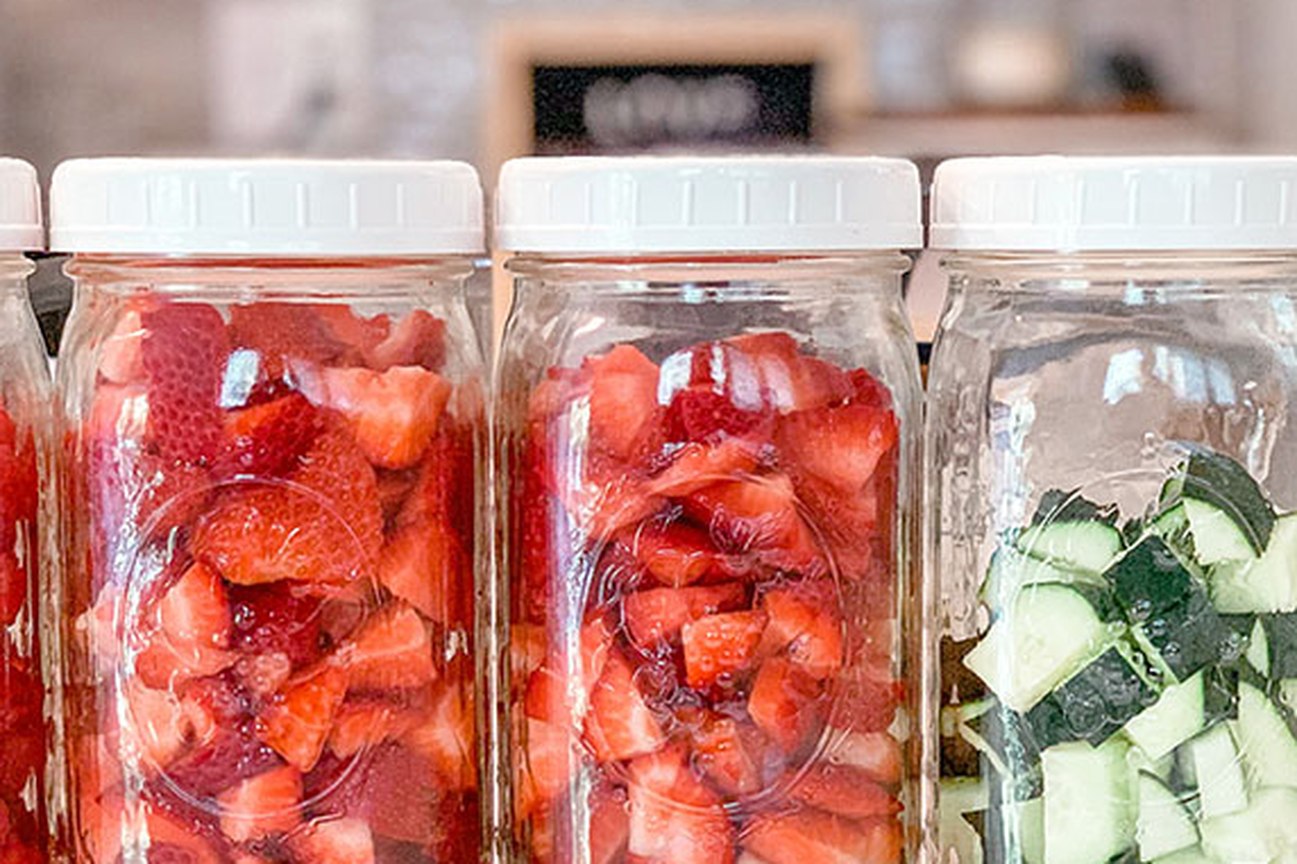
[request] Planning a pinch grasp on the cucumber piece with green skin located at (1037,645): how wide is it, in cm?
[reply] 2.2
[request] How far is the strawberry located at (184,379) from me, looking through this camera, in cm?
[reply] 89.1
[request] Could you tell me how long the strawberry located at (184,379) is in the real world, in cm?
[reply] 3.3
